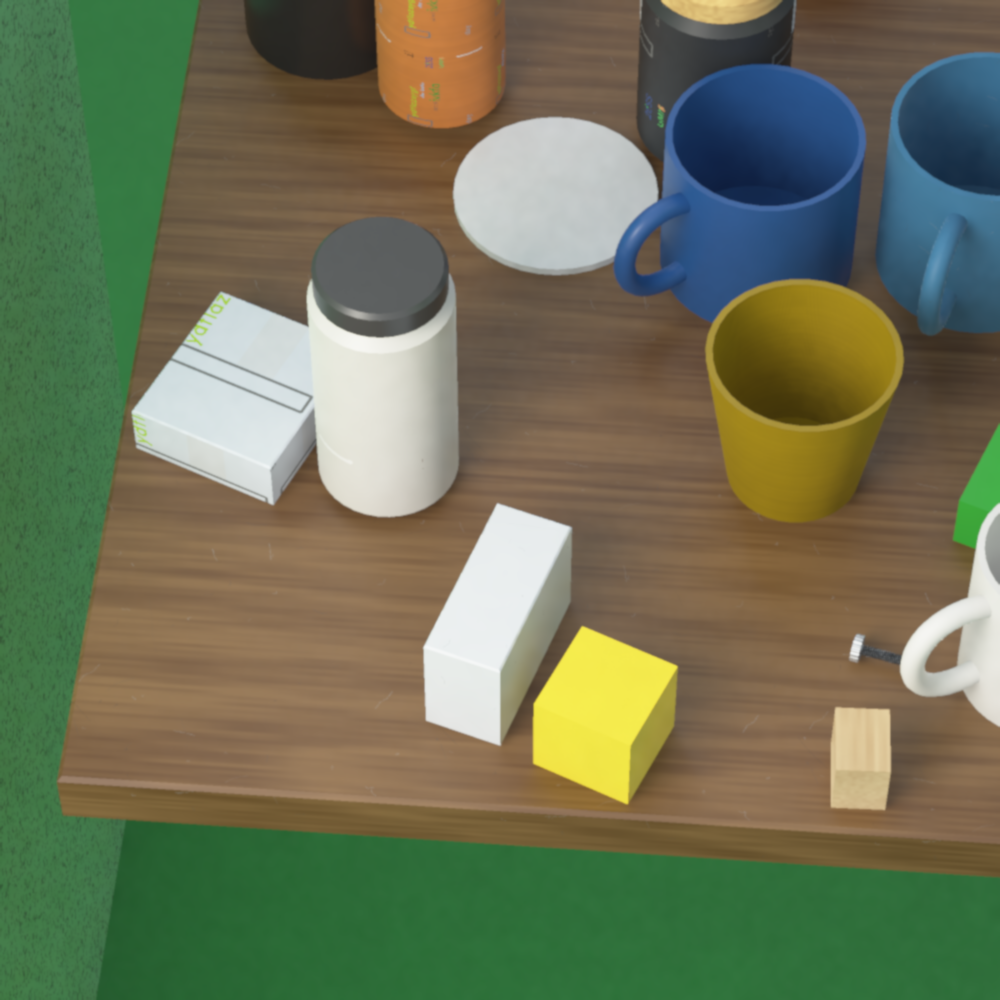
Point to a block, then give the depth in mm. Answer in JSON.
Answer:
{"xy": [860, 758], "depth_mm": 1497}

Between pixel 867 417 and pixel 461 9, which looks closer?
pixel 867 417

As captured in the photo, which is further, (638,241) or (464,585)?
(638,241)

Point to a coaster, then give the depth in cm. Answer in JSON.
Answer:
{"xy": [552, 194], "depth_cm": 172.0}

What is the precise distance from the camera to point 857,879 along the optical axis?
239.7cm

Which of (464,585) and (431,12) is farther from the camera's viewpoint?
(431,12)

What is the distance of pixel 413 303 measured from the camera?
1503 mm

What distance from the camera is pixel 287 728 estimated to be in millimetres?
1541

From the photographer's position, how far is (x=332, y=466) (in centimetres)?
159.1

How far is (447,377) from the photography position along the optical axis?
1.551m

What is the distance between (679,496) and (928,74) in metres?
0.225

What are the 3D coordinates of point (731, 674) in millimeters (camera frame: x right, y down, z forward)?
(99, 75, 1558)

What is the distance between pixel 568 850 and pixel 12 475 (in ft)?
2.002

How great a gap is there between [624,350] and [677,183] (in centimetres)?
8.5

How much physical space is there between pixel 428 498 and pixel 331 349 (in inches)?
4.23

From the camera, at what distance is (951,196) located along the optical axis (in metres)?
1.606

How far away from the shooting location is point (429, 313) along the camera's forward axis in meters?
1.510

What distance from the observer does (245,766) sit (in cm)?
153.0

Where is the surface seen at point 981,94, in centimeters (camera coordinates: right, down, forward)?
(22.1, -18.6, 167.3)
